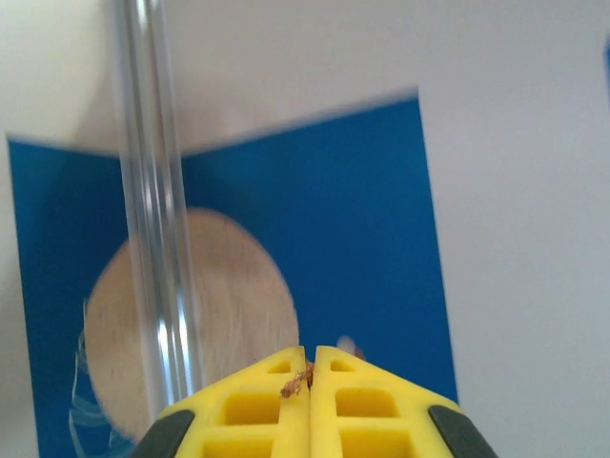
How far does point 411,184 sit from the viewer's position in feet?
0.998

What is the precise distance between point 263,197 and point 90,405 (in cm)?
23.7

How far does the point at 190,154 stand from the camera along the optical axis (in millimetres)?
396

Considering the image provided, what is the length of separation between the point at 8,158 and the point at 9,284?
96 millimetres

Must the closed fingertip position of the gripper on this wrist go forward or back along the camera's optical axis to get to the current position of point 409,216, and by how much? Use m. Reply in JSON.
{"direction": "forward", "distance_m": 0.212}

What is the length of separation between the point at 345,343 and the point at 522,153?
208mm

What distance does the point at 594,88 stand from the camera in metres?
0.253

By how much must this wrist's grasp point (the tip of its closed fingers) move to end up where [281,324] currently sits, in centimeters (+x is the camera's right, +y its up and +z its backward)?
(-2.4, -5.7, -26.2)

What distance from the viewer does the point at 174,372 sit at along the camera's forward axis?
38.2 cm

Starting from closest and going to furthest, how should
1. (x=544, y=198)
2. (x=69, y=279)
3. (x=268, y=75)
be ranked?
(x=544, y=198) < (x=69, y=279) < (x=268, y=75)

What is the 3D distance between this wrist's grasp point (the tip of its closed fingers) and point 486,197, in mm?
239

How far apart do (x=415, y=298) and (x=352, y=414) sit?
24.5 centimetres

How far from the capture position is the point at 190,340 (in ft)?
1.283

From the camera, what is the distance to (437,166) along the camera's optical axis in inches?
11.65

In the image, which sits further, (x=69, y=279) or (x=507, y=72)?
(x=69, y=279)

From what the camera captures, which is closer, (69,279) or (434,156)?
(434,156)

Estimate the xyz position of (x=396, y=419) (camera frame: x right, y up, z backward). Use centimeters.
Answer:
(1.5, -3.2, -6.2)

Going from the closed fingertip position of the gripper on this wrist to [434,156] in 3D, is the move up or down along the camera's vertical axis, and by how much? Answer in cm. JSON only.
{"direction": "up", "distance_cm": 9.2}

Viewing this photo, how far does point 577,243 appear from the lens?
25.8 centimetres

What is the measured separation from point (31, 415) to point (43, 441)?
23 millimetres

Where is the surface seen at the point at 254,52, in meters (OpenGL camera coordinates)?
(-0.049, 0.171, -0.363)

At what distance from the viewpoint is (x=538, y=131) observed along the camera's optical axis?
10.50 inches

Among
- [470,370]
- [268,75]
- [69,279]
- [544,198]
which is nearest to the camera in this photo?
[544,198]

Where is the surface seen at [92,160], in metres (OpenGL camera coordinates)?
(-0.200, 0.063, -0.349)

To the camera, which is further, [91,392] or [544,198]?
[91,392]

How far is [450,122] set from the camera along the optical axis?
291 mm

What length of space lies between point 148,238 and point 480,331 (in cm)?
31.7
